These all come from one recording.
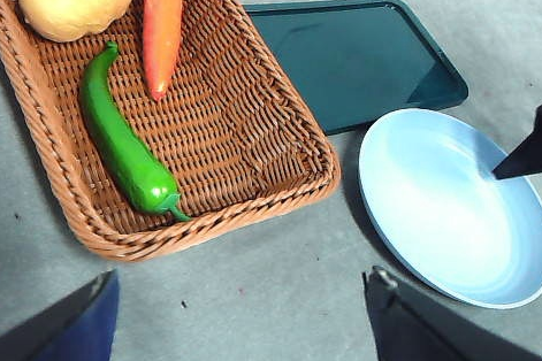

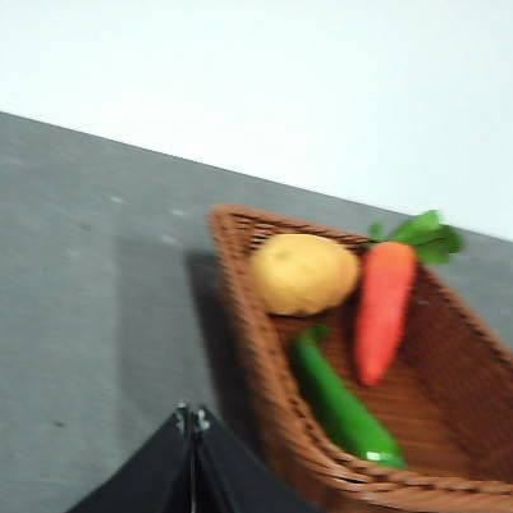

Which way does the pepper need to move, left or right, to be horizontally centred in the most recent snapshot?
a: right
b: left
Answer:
b
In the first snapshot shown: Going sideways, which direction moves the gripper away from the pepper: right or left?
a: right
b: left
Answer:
a
